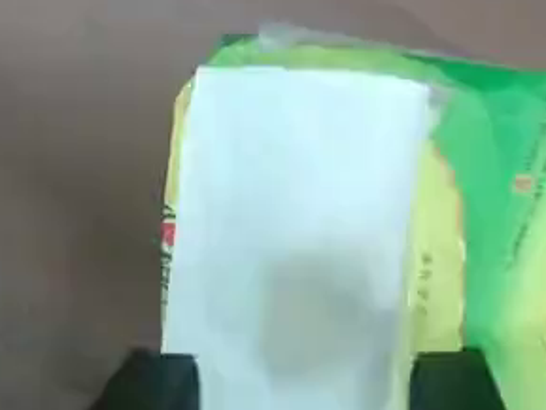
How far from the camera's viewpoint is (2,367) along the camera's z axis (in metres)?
0.23

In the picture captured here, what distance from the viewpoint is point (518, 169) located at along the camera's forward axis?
18.6 cm

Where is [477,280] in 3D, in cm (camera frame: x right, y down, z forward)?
(5.6, 2.1, 19.8)

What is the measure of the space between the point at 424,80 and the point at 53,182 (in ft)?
0.39

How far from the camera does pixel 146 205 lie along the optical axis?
23.2cm

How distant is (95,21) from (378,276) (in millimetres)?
119

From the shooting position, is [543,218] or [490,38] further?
[490,38]

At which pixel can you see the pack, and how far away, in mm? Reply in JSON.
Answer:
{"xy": [511, 254], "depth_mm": 197}

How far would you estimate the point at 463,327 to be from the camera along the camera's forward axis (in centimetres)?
20.0

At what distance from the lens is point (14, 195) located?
0.23m

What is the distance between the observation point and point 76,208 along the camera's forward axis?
23.0cm

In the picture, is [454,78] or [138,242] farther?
[138,242]

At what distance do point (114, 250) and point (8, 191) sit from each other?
0.04 m

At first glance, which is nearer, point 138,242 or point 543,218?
point 543,218

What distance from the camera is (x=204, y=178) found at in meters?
0.18

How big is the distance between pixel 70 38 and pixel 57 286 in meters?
0.07

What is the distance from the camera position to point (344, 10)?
23.0cm

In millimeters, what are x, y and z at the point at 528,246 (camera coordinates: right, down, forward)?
(71, 12, 198)
